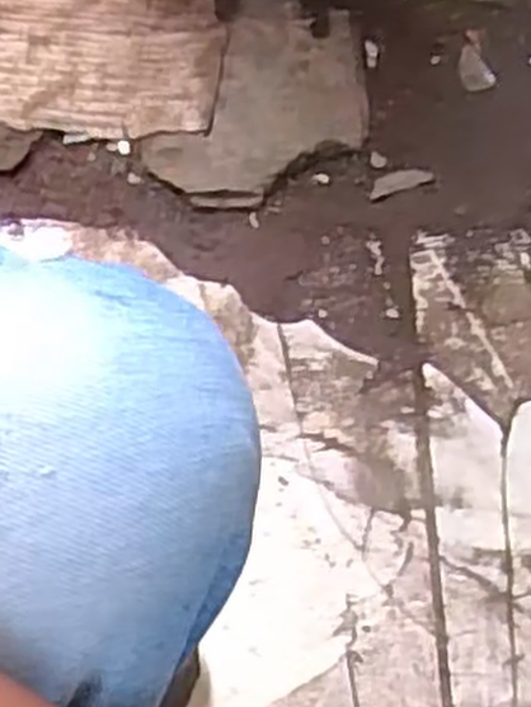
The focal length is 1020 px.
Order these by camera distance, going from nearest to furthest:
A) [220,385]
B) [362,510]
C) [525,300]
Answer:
[220,385], [362,510], [525,300]

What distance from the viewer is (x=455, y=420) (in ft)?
2.374

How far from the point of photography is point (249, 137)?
802 millimetres

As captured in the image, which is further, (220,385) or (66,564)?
(220,385)

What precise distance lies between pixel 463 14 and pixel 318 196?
0.747 feet

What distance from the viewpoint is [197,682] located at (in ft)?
2.035

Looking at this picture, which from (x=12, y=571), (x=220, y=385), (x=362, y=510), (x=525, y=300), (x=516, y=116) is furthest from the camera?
(x=516, y=116)

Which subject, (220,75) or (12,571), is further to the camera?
(220,75)

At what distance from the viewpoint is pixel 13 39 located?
0.821 metres

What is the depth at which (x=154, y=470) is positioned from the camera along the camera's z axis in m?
0.242

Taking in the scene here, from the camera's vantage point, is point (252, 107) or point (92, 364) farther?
point (252, 107)

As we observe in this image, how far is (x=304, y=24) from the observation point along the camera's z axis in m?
0.869

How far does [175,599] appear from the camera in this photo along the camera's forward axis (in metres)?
0.256

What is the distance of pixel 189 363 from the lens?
0.263m

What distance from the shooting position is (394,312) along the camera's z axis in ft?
2.531

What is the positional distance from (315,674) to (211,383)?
425 mm

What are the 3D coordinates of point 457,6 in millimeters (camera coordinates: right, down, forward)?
(166, -298, 895)

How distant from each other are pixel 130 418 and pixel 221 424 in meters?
0.029

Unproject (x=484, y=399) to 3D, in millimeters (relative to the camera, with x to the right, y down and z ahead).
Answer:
(158, 33, 734)

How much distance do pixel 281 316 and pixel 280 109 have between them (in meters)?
0.171

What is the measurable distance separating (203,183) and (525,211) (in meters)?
0.253

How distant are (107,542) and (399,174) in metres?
0.625

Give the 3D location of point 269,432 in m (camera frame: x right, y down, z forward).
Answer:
(0.003, 0.056, 0.713)
